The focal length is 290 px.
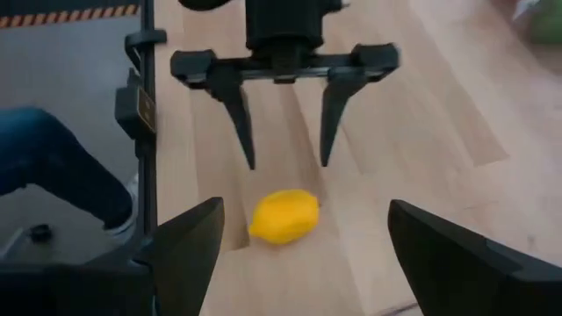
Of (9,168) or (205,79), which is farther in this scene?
(9,168)

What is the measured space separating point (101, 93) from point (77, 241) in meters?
0.702

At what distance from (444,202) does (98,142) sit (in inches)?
52.48

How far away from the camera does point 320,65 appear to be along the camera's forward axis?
0.239 meters

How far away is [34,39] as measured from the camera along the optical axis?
149.2 cm

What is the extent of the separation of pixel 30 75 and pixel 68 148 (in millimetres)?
1083

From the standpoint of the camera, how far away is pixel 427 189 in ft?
1.079

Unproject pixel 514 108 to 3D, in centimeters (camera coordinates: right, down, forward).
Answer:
(31.5, -7.0, 38.6)

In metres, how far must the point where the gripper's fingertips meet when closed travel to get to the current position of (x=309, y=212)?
0.168

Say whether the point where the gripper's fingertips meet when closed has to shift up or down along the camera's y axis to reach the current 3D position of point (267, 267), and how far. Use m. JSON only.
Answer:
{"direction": "down", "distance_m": 0.091}

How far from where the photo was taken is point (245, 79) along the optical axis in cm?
24.3

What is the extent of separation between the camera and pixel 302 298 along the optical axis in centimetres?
27.6

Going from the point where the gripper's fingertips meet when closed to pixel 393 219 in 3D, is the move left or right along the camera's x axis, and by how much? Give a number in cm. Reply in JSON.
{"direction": "right", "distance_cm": 2.9}

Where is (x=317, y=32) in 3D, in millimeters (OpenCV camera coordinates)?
(25, -95, 211)

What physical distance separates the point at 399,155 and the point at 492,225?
12.4 cm

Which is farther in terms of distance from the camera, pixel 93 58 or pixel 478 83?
pixel 93 58

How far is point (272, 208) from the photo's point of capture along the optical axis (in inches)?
10.62

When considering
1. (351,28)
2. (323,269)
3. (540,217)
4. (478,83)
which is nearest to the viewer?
(323,269)

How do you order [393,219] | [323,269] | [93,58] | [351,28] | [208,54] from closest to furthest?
1. [393,219]
2. [208,54]
3. [323,269]
4. [351,28]
5. [93,58]

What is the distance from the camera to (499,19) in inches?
18.48

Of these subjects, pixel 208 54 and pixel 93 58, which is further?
pixel 93 58

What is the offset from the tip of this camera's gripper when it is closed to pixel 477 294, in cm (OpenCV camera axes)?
(3.4, 1.2, -4.5)

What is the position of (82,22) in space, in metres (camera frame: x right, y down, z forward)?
(-1.113, -0.760, 1.555)

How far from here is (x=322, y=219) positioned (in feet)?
1.020

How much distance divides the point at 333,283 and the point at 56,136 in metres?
0.696

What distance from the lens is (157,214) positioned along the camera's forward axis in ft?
1.017

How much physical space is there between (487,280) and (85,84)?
5.541ft
